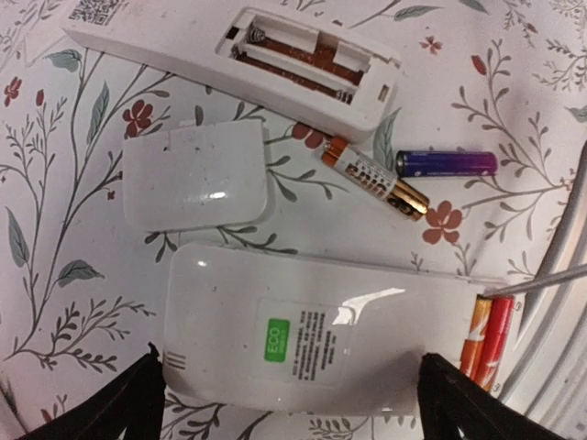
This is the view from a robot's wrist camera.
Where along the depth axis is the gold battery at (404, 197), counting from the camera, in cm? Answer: Approximately 10.6cm.
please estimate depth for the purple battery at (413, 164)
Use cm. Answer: Depth: 10.5cm.
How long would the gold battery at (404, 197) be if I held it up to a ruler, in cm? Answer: I make the gold battery at (404, 197) about 4.3cm.
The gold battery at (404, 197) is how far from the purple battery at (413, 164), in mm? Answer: Somewhere around 12mm.
